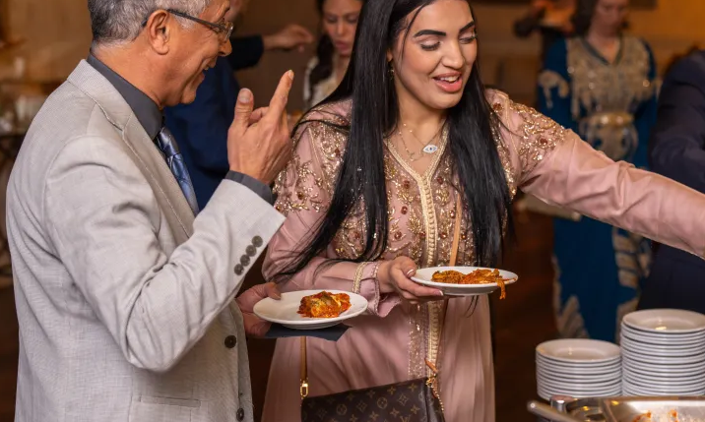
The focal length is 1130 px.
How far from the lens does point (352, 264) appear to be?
210 cm

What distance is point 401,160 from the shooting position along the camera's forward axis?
219 cm

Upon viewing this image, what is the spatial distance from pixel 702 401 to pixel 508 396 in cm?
285

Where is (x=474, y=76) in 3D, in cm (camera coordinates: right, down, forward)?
(24, -27, 224)

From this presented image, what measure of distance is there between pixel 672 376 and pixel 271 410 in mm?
803

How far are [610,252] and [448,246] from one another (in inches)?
99.4

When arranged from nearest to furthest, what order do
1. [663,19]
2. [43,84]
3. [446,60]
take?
[446,60] < [43,84] < [663,19]

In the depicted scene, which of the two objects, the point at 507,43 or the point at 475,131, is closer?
the point at 475,131

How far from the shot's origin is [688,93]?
2901 mm

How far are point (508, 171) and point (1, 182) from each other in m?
5.13

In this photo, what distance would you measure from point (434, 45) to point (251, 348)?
11.7 ft

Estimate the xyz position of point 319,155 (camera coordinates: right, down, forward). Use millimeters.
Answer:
(-63, -105, 2168)

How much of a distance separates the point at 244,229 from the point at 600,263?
334cm

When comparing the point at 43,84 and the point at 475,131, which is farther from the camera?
the point at 43,84

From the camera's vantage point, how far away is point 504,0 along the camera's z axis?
12.3 m

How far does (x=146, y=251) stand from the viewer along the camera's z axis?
1375 millimetres

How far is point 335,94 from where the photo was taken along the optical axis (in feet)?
7.40

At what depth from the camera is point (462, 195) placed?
2183mm

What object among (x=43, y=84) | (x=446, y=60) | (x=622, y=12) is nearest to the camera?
(x=446, y=60)

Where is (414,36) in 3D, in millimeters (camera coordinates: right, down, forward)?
(114, -323, 2098)

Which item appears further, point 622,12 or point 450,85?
point 622,12

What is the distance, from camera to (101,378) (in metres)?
1.50

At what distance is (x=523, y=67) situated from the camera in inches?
471
